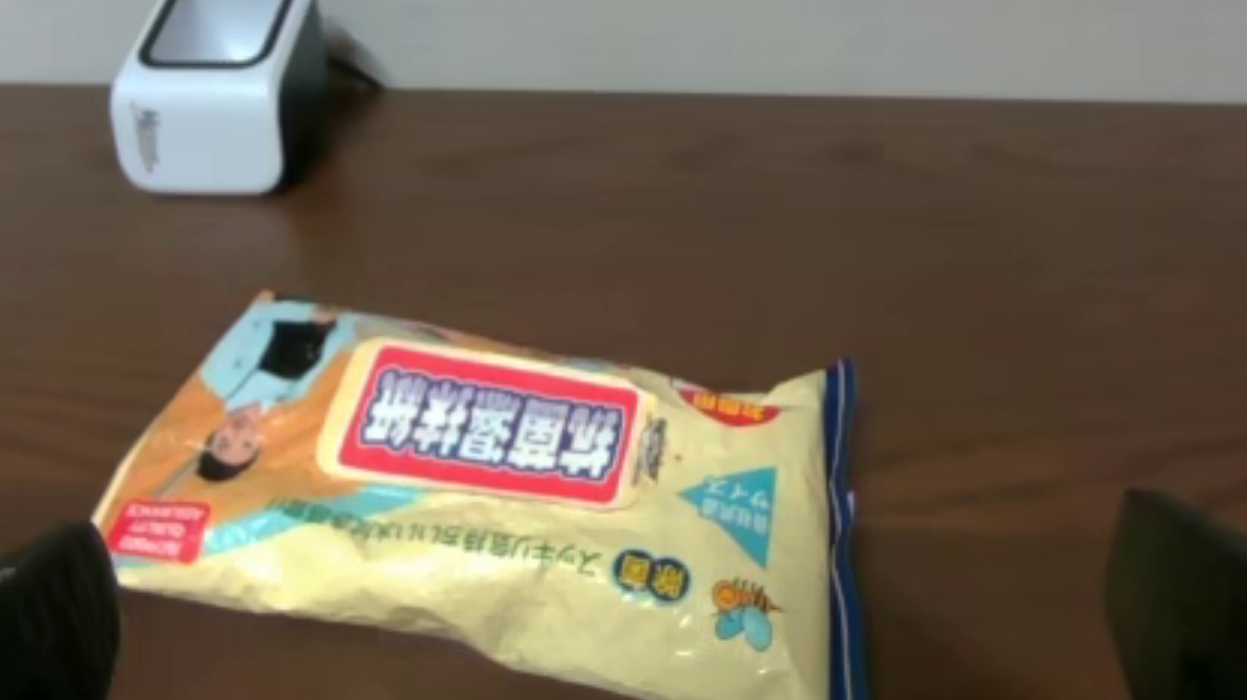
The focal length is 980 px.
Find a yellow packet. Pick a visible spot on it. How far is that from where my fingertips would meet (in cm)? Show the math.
Where the fingertips would meet: pixel (584, 597), depth ≈ 9.5 cm
Yellow packet: pixel (398, 473), depth ≈ 27.1 cm
Ahead = object depth - fingertip depth = 27.1 - 9.5 = 17.6 cm
Right of the fingertips ≈ -5.2 cm
Down from the fingertips ≈ 3.0 cm
Straight-line distance = √(ahead² + right² + down²) = √(17.6² + (-5.2)² + 3.0²) = 18.6 cm
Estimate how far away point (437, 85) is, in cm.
61.0
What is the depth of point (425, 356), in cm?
29.9
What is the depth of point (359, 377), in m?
0.294
